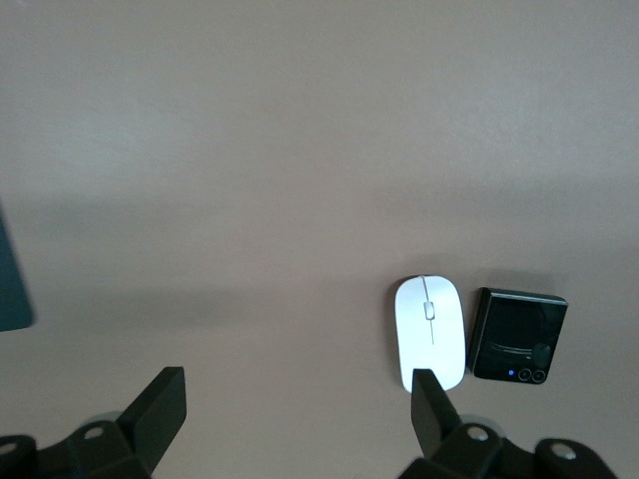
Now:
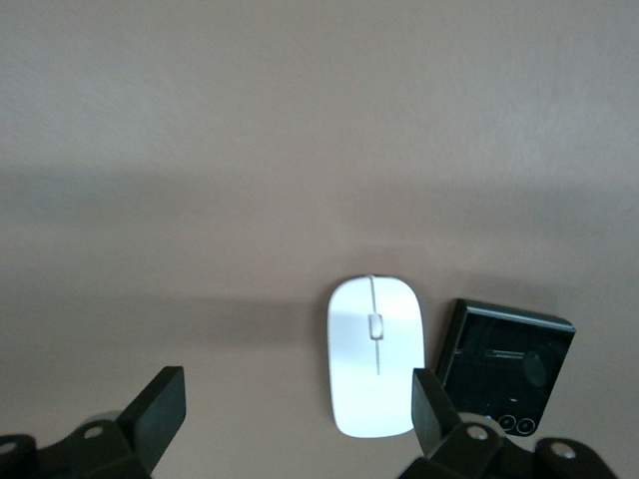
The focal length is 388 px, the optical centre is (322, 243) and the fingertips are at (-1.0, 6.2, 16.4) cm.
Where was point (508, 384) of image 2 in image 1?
[524, 346]
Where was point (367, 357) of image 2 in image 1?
[425, 333]
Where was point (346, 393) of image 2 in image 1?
[412, 360]
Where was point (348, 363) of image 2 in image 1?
[412, 337]
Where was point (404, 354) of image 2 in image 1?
[451, 328]
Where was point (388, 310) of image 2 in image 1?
[437, 298]
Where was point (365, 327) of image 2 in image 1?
[422, 312]
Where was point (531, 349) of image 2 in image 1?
[538, 320]
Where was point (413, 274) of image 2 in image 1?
[451, 273]
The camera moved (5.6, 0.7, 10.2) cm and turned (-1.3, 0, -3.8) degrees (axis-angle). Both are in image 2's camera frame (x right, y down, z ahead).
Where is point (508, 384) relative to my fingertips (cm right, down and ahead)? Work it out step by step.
Match in image 1: (524, 346)
Lens distortion: small
Corrected for the turn = (524, 346) rotated by (1.3, 0, 3.8) degrees = (516, 350)
Disparity in y = 350 - 384 = -34 px
Pixels from centre = 350 - 243 = 107 px
Depth = (focal length * move down - pixels from centre * move ahead) / disparity = (388 * 0.7 - 107 * 10.2) / (-34) = (271.6 - 1091.4) / (-34) = -819.8 / (-34) = 24.1 cm
Right of the camera ≈ 11.7 cm
Down from the camera ≈ 8.8 cm
From the fingertips = (right, down, depth) - fingertips = (11.7, 8.8, 24.1) - (-1.0, 6.2, 16.4) = (12.7, 2.6, 7.7) cm
Between the fingers? no
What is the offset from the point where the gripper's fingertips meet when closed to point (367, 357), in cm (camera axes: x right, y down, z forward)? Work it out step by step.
Match in image 1: (425, 333)
Lens distortion: small
Corrected for the turn = (425, 333) rotated by (1.3, 0, 3.8) degrees = (419, 330)
Disparity in x = 419 - 367 = 52 px
Pixels from centre = 419 - 322 = 97 px
Depth = (focal length * move right - pixels from centre * move ahead) / disparity = (388 * 5.6 - 97 * 10.2) / 52 = (2172.8 - 989.4) / 52 = 1183.4 / 52 = 22.8 cm
Right of the camera = (x - centre x) * depth / focal length = (367 - 322) * 22.8 / 388 = 2.6 cm
Down from the camera = (y - centre y) * depth / focal length = (357 - 243) * 22.8 / 388 = 6.7 cm
From the fingertips = (right, down, depth) - fingertips = (2.6, 6.7, 22.8) - (-1.0, 6.2, 16.4) = (3.6, 0.5, 6.4) cm
Between the fingers? no
